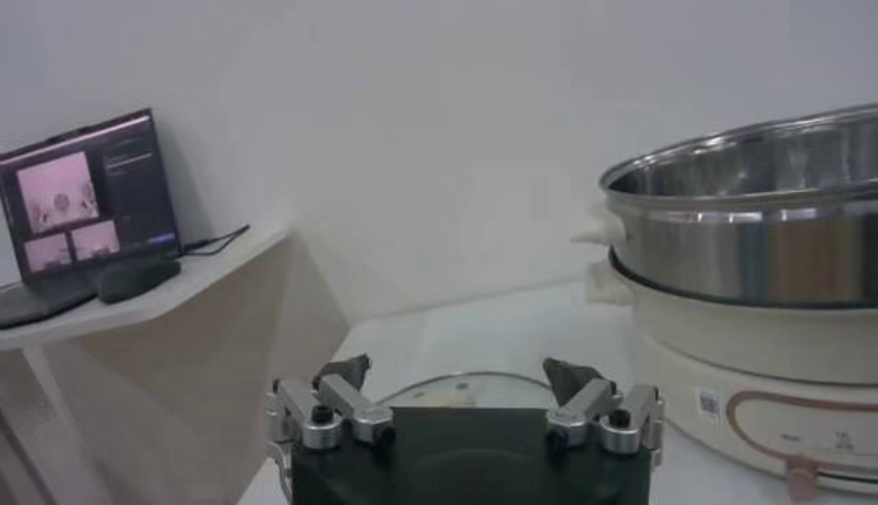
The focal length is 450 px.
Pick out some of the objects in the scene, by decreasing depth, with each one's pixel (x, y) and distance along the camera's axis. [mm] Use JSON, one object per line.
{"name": "black laptop", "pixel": [77, 203], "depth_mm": 827}
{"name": "black computer mouse", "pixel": [126, 280], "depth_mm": 560}
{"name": "glass lid", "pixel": [471, 389], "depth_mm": 556}
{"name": "white electric cooker", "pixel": [790, 394], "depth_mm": 302}
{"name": "stainless steel steamer pot", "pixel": [782, 213], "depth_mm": 262}

